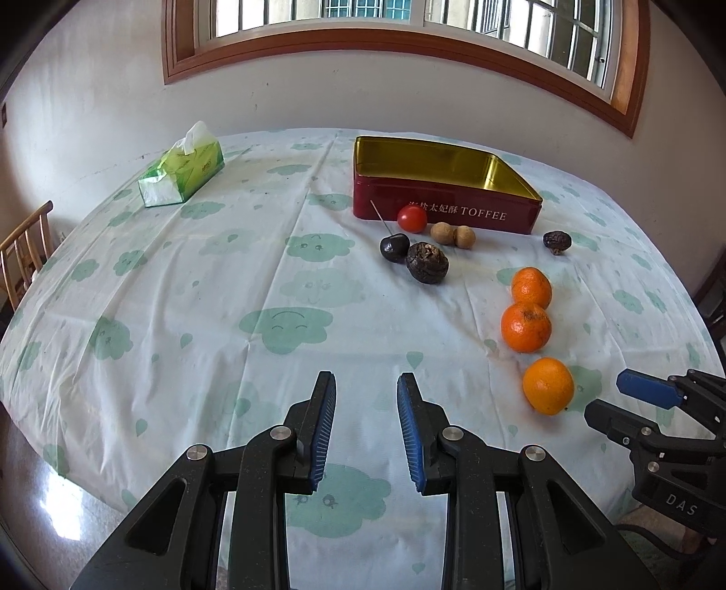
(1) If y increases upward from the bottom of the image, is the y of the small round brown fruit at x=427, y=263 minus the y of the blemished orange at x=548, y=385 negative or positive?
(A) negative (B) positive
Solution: B
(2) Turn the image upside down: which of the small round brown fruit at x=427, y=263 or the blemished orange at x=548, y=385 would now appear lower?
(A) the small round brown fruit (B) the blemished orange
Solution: A
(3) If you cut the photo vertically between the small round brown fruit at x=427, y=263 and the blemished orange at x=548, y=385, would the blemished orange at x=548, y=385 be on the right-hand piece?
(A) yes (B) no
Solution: A
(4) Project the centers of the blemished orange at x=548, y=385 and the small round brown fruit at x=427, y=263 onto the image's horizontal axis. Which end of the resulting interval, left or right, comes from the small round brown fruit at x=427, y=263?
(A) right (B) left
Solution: B
